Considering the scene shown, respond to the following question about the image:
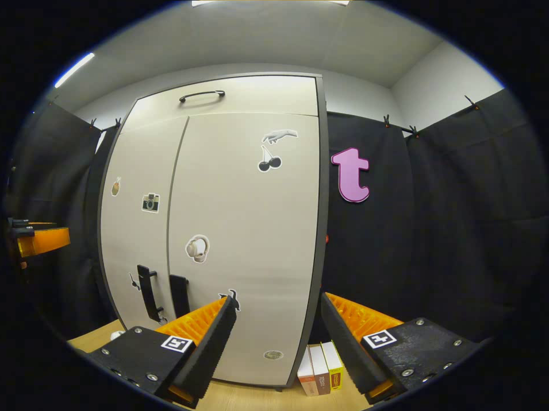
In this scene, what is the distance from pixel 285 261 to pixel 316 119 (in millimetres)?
300

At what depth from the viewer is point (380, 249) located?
0.676 meters

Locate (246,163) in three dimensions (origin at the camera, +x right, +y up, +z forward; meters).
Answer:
(-0.046, 0.080, 0.296)

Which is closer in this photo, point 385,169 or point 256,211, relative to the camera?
point 256,211

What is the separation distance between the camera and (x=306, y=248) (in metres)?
0.286

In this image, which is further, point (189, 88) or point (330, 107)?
point (330, 107)

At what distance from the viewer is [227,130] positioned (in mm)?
302

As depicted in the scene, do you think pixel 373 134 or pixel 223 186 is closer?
pixel 223 186

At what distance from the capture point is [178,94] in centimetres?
32.2

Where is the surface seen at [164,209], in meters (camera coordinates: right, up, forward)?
(-0.197, -0.007, 0.286)

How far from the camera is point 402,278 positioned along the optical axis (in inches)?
25.29

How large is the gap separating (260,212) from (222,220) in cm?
6.2

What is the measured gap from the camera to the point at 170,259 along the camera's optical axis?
0.277 m

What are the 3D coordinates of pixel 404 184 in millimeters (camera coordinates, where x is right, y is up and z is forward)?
(626, 120, 716)

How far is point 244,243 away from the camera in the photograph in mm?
284

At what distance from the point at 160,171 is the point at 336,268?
0.714m

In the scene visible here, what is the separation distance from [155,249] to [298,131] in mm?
362

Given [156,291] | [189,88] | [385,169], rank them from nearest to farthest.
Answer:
[156,291] < [189,88] < [385,169]

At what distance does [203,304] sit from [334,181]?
0.675 meters

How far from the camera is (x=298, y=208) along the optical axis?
290mm

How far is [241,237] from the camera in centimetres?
28.4

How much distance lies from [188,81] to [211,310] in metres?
0.552

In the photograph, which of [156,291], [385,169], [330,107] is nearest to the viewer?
[156,291]
